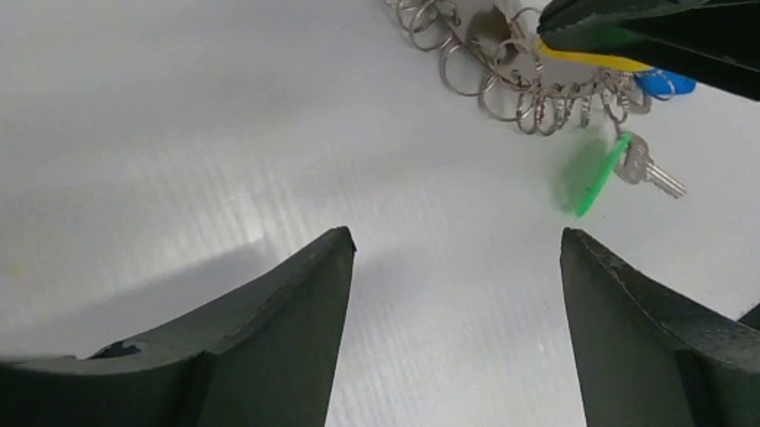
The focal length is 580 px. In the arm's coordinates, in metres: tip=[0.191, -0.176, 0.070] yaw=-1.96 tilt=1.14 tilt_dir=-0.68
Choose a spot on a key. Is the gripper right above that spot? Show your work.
Key: at (637, 168)
Where the gripper would land: (360, 250)
Offset right in the image ≈ 0.144 m
Offset up in the image ≈ 0.043 m
Image right, in the arm's axes = (cos(yaw), sin(yaw)) = (cos(-1.96), sin(-1.96)) = (-0.379, -0.925)
Image up, in the arm's axes = (-sin(yaw), cos(yaw)) = (0.925, -0.379)
Move = offset right × image right + offset up × image up = 0.144 × (-0.379, -0.925) + 0.043 × (0.925, -0.379) = (-0.015, -0.149) m
Target = tip + move = (0.191, -0.176) + (-0.015, -0.149) = (0.176, -0.325) m
Length of the move = √((-0.015)² + (-0.149)²) = 0.150 m
Lined up (within 0.02 m)? 0.150 ≥ 0.02, so no
